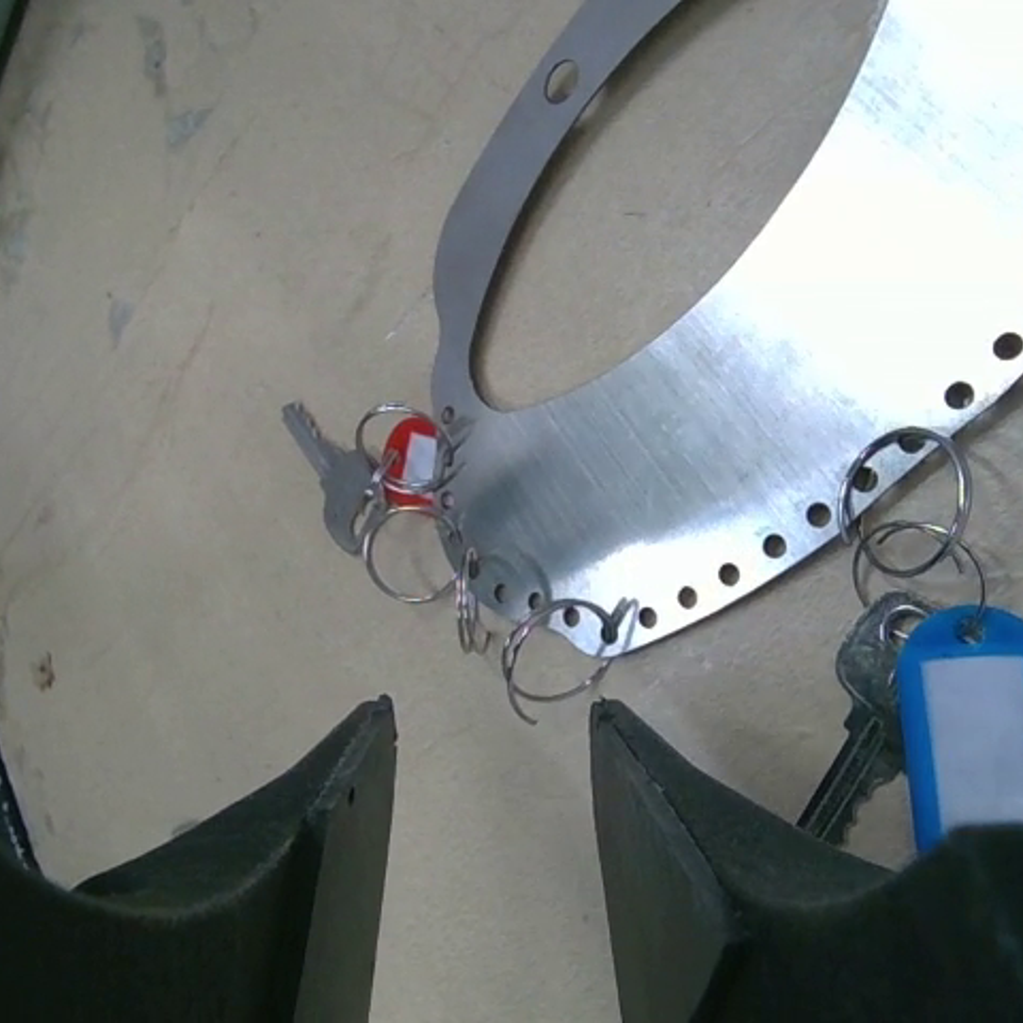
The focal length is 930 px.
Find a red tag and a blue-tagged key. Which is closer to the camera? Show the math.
Red tag: pixel (410, 448), depth ≈ 22.3 cm
Blue-tagged key: pixel (987, 740), depth ≈ 13.6 cm
Compare the depths: 13.6 < 22.3
Answer: blue-tagged key
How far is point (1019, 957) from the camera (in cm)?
3.2
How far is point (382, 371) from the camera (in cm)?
23.4
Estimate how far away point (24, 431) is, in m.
0.377
